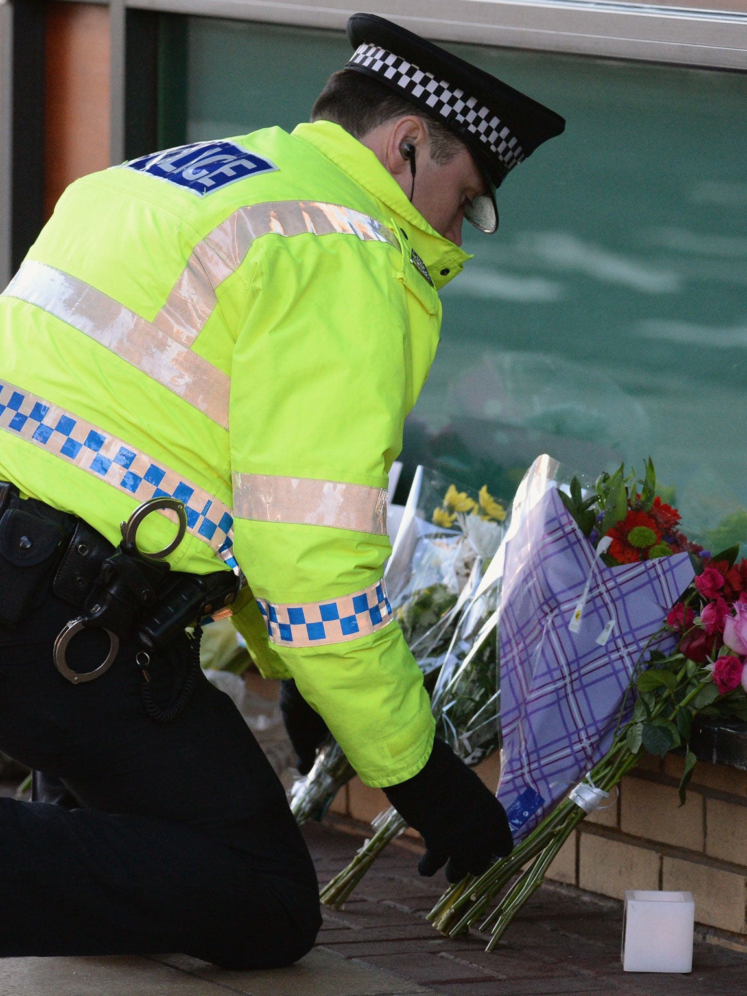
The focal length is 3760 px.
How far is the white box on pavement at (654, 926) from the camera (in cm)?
736.7
